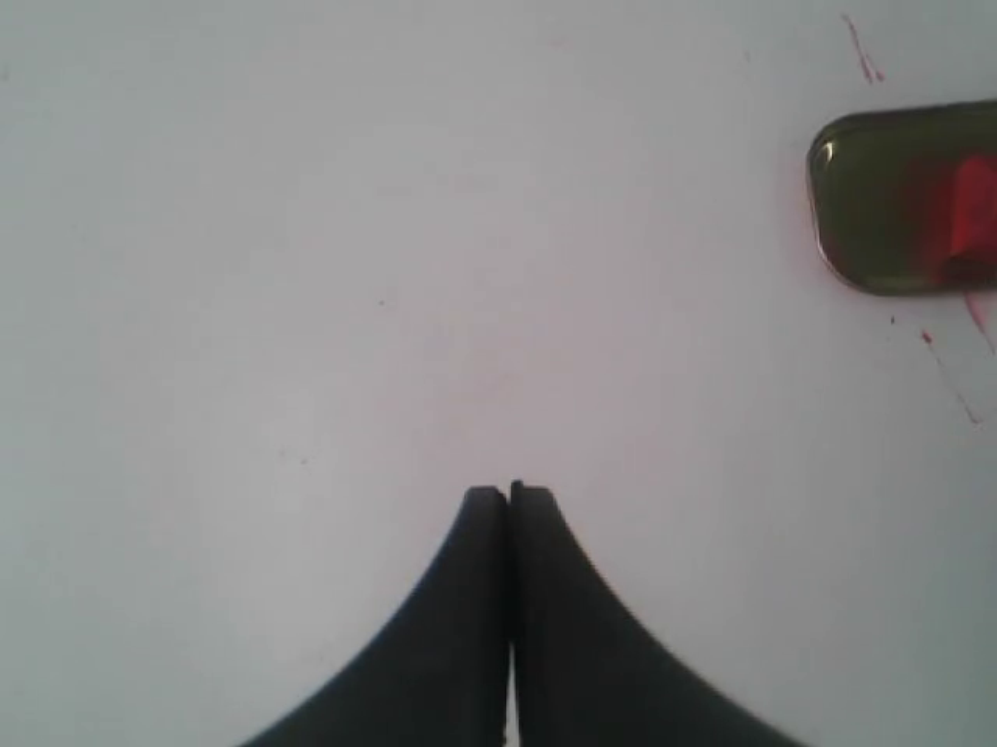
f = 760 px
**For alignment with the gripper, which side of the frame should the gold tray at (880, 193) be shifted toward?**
left

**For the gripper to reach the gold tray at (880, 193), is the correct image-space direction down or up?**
up

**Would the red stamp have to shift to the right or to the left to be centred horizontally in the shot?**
left

